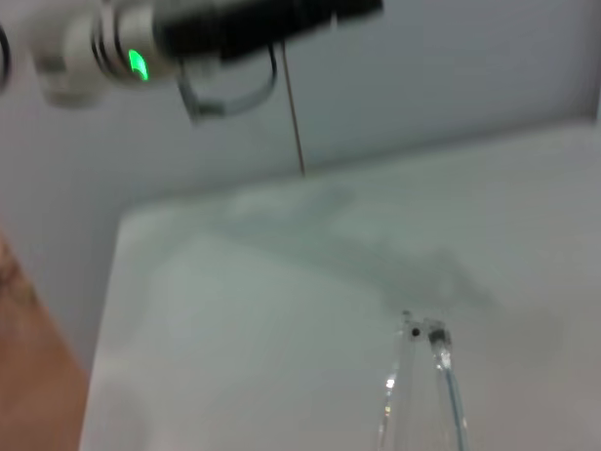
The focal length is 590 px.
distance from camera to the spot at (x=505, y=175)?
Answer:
639 mm.
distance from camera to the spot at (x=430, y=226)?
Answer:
577 mm.
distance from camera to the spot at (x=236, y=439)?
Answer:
403 mm.
